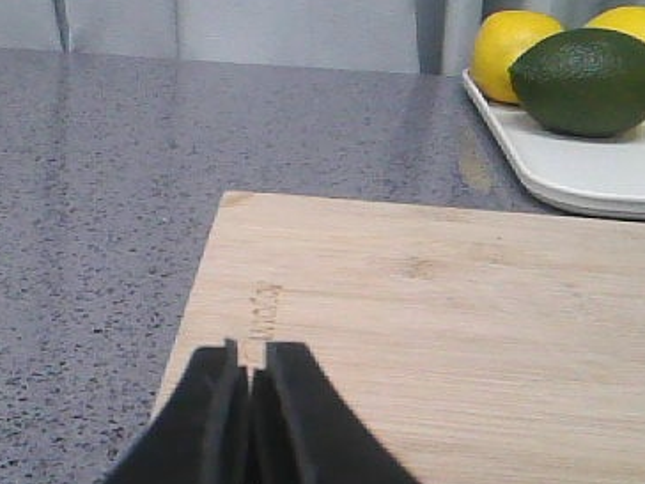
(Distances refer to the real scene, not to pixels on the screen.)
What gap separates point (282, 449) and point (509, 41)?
51.6 centimetres

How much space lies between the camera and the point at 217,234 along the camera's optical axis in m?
0.342

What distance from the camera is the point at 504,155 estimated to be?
0.512m

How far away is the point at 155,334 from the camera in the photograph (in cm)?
30.0

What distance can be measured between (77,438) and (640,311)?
7.71 inches

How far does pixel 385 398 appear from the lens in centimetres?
25.2

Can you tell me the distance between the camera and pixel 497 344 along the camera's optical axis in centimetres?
28.5

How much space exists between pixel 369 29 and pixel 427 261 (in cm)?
37.5

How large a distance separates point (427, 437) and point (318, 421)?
14.5cm

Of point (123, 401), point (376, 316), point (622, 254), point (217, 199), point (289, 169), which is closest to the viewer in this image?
point (123, 401)

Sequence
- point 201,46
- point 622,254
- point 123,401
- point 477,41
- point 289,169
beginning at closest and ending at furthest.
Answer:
point 123,401, point 622,254, point 289,169, point 477,41, point 201,46

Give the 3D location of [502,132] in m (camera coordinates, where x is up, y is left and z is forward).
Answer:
(0.063, -0.102, 0.502)

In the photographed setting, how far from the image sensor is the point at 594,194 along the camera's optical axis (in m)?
0.424

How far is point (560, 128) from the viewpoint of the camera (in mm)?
535

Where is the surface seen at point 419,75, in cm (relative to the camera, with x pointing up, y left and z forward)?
(12.9, -7.4, 67.5)

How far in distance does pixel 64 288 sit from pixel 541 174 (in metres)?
0.269

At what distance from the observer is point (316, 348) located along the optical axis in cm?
27.2

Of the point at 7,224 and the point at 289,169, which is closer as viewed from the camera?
the point at 7,224

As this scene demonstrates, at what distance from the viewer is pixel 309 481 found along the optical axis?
84mm

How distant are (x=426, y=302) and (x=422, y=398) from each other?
0.059 m

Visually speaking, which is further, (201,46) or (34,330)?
(201,46)

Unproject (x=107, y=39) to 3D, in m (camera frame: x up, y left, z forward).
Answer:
(0.158, 0.168, 0.661)

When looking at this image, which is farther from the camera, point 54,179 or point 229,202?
point 54,179
